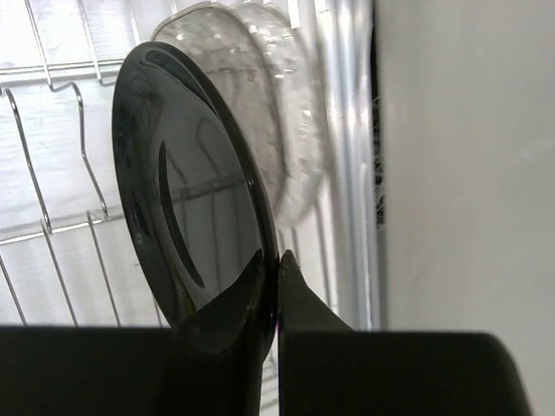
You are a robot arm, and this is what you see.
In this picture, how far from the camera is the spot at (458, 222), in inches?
roughly 14.7 in
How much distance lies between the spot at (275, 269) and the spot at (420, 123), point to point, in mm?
roughly 332 mm
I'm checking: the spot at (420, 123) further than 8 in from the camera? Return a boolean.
true
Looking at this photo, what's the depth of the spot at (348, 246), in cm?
roughly 44.5 cm
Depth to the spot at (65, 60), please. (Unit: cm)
roughly 28.9 cm
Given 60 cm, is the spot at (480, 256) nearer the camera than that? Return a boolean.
true
